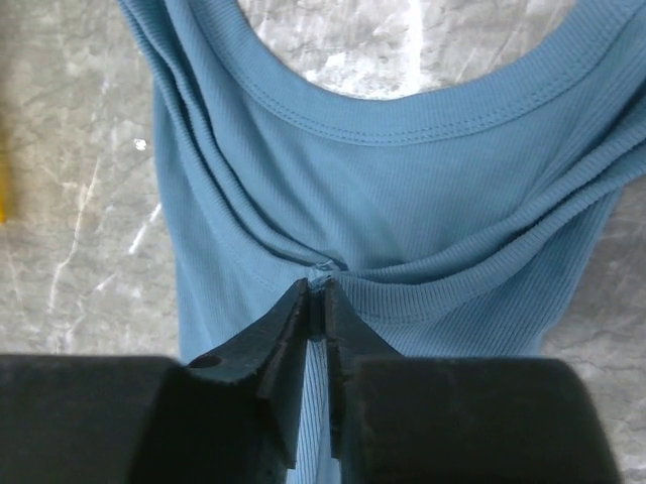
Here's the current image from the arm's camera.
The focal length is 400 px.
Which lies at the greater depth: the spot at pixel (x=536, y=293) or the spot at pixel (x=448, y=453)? The spot at pixel (x=536, y=293)
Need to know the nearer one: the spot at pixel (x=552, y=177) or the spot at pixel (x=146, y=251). The spot at pixel (x=552, y=177)
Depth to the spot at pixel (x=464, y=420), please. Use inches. 1.2 inches
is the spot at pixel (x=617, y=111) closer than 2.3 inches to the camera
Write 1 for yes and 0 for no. 0
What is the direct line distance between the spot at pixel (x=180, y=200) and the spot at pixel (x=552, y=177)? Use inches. 6.6 inches
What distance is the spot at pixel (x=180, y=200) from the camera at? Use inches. 8.0 inches
